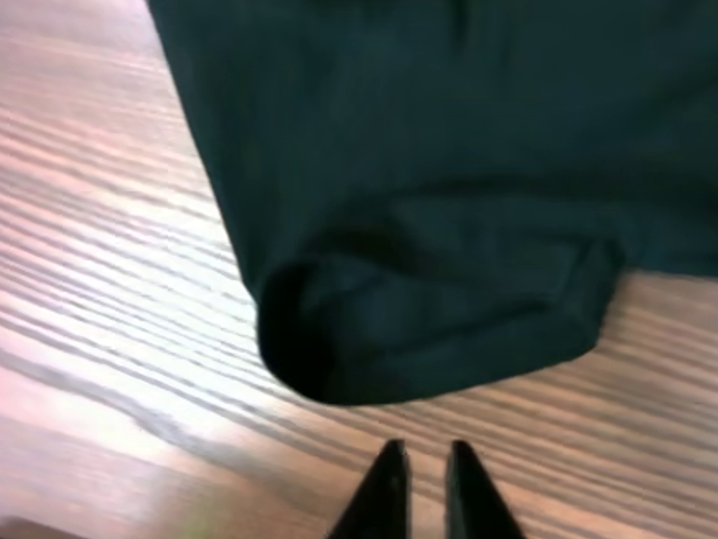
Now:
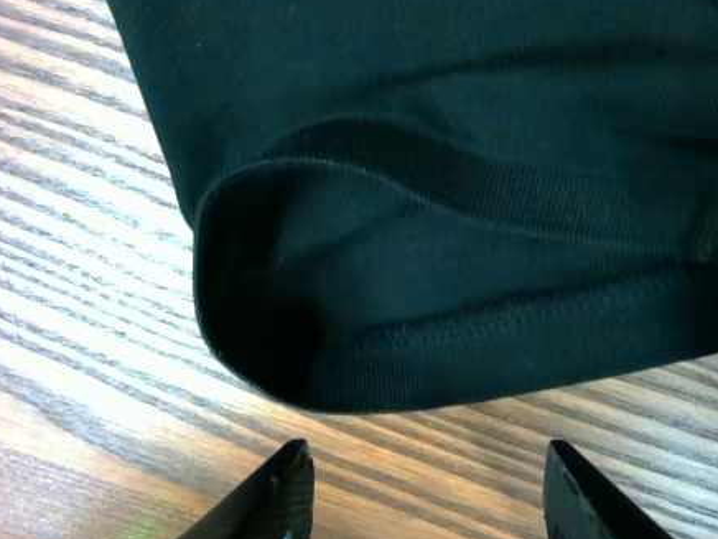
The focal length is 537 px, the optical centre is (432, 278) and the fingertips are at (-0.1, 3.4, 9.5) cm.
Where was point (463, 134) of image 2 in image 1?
[412, 233]
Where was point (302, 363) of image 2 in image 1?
[322, 378]
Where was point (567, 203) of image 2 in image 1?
[472, 269]
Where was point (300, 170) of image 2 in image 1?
[319, 260]
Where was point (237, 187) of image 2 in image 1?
[280, 268]
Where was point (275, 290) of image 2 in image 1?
[302, 328]
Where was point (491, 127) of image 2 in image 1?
[428, 228]
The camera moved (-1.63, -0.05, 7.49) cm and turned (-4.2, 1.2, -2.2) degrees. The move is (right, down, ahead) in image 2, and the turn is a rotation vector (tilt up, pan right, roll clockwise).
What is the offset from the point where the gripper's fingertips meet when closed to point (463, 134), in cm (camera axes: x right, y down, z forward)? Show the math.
Same point in image 1: (412, 233)
Lens distortion: small
Corrected for the turn = (412, 233) rotated by (4.2, -1.2, 2.2) degrees = (403, 192)
Parallax in x = 403 - 463 = -60 px
Pixels from centre = 403 - 432 = -29 px
Depth = (focal length * move right - pixels from centre * move ahead) / parallax = (537 * (-1.63) - (-29) * 7.49) / (-60) = (-875.31 - (-217.21)) / (-60) = -658.1 / (-60) = 11.0 cm
Right of the camera = (x - centre x) * depth / focal length = (463 - 432) * 11.0 / 537 = 0.6 cm
Down from the camera = (y - centre y) * depth / focal length = (134 - 278) * 11.0 / 537 = -2.9 cm
From the fingertips = (right, down, depth) - fingertips = (0.6, -2.9, 11.0) - (-0.1, 3.4, 9.5) = (0.7, -6.3, 1.5) cm
Is that point where the fingertips would close? no
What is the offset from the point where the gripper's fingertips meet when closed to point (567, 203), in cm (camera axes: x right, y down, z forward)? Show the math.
Same point in image 1: (472, 269)
Lens distortion: small
Corrected for the turn = (472, 269) rotated by (4.2, -1.2, 2.2) degrees = (462, 231)
Parallax in x = 462 - 567 = -105 px
Pixels from centre = 462 - 432 = 30 px
Depth = (focal length * move right - pixels from centre * move ahead) / parallax = (537 * (-1.63) - 30 * 7.49) / (-105) = (-875.31 - 224.7) / (-105) = -1100.01 / (-105) = 10.5 cm
Right of the camera = (x - centre x) * depth / focal length = (567 - 432) * 10.5 / 537 = 2.6 cm
Down from the camera = (y - centre y) * depth / focal length = (203 - 278) * 10.5 / 537 = -1.5 cm
From the fingertips = (right, down, depth) - fingertips = (2.6, -1.5, 10.5) - (-0.1, 3.4, 9.5) = (2.7, -4.9, 1.0) cm
Is that point where the fingertips would close? no
